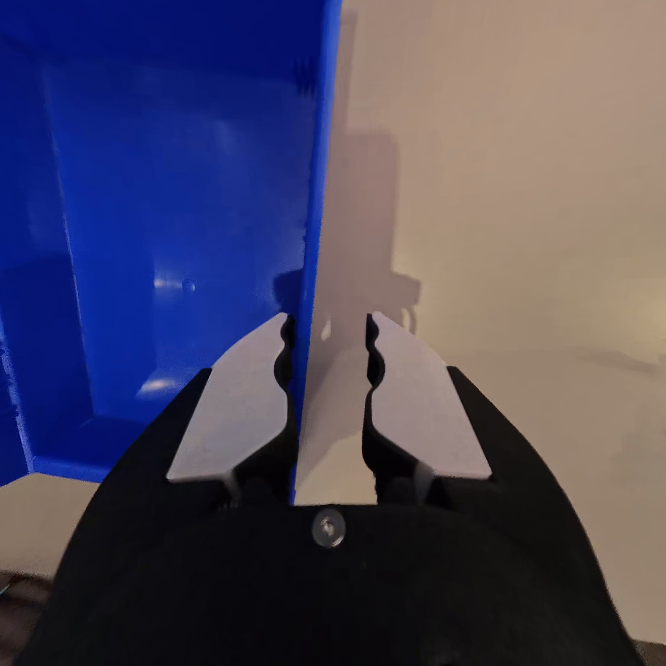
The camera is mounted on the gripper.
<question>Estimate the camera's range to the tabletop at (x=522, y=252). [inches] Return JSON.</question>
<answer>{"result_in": 7.5}</answer>
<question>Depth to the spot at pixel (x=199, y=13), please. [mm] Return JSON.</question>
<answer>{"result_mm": 132}</answer>
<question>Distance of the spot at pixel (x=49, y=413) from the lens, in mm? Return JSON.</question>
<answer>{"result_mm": 212}</answer>
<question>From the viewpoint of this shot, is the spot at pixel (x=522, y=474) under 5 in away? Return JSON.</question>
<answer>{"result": true}</answer>
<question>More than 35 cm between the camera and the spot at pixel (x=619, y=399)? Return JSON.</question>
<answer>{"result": false}</answer>
